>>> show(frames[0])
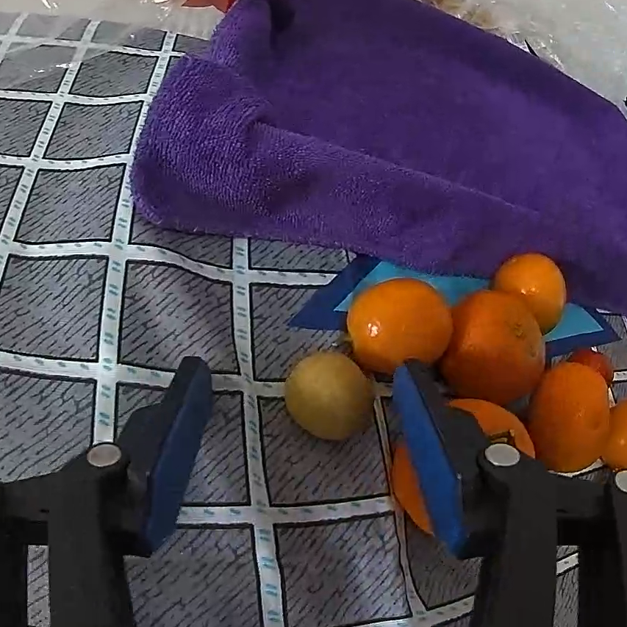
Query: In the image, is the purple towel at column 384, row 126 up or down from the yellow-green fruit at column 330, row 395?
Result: up
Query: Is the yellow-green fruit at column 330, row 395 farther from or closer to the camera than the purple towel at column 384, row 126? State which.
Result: closer
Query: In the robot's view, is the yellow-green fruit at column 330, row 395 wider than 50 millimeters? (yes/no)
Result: no
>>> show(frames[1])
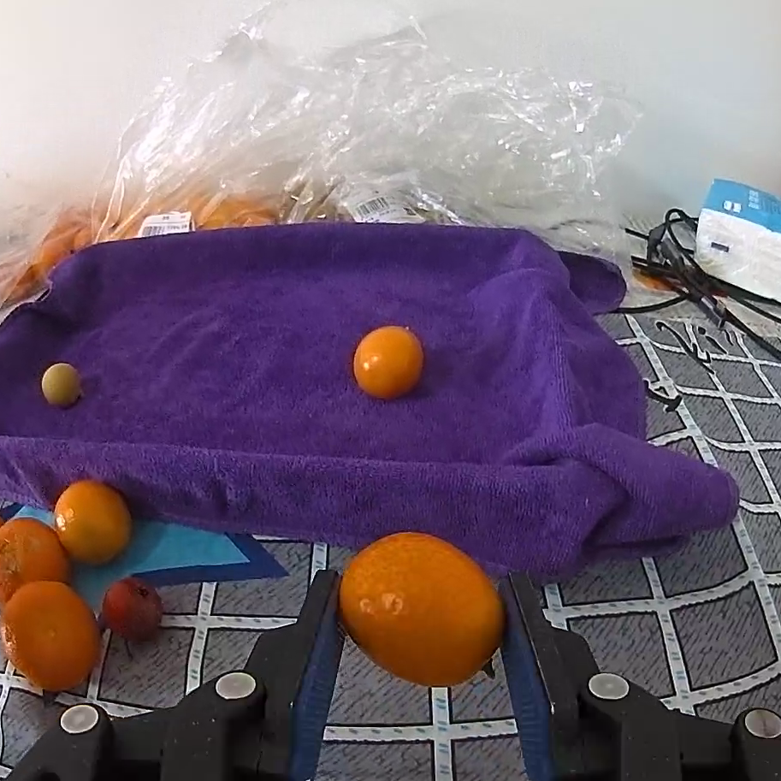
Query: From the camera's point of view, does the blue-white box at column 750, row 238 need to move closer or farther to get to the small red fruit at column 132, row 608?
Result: closer
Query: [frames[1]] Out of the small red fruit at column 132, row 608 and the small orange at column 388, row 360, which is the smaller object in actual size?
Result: the small red fruit
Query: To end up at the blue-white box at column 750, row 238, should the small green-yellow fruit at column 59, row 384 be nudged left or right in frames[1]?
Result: right
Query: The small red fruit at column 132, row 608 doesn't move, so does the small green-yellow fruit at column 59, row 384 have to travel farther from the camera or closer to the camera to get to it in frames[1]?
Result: closer
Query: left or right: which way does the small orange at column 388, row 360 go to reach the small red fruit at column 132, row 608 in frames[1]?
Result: left
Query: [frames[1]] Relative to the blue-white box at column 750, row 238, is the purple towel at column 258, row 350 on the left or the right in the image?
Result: left
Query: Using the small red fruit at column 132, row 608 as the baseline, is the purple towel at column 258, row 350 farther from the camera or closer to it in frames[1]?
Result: farther
